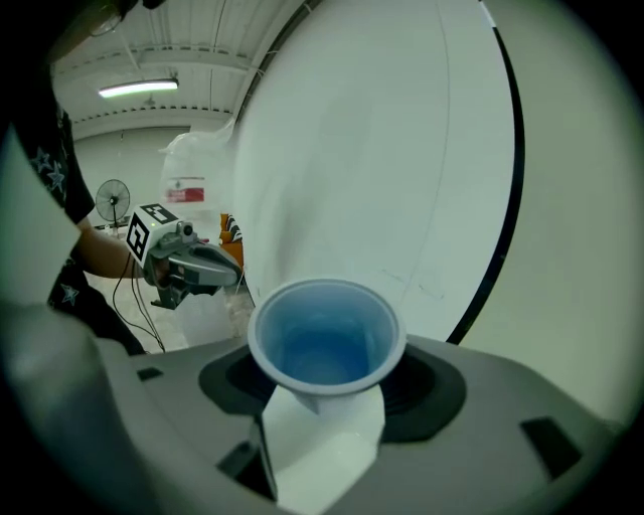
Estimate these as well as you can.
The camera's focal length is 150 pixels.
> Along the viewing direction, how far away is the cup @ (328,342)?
10.3 centimetres
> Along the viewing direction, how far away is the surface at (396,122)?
20.0 centimetres
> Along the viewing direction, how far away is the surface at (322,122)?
35.5 centimetres
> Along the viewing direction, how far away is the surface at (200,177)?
48.0 centimetres
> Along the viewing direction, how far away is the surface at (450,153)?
15.0 centimetres
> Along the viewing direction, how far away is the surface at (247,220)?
130.6 centimetres
